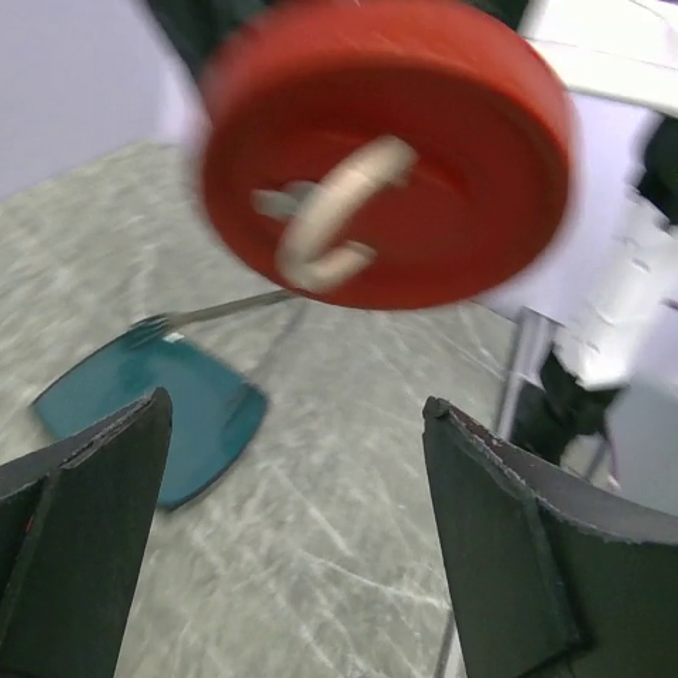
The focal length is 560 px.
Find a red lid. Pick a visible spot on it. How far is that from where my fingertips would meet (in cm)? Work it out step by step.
Where the fingertips would meet: pixel (295, 408), depth ≈ 14.9 cm
Red lid: pixel (321, 78), depth ≈ 13.0 cm
Ahead = object depth − fingertip depth = 13.0 − 14.9 = -1.9 cm
Right of the fingertips ≈ 0.7 cm
Down from the fingertips ≈ -8.0 cm
Distance = √(ahead² + right² + down²) = √((-1.9)² + 0.7² + (-8.0)²) = 8.3 cm
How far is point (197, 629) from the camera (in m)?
0.433
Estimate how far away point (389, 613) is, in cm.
48.6
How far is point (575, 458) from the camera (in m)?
0.668
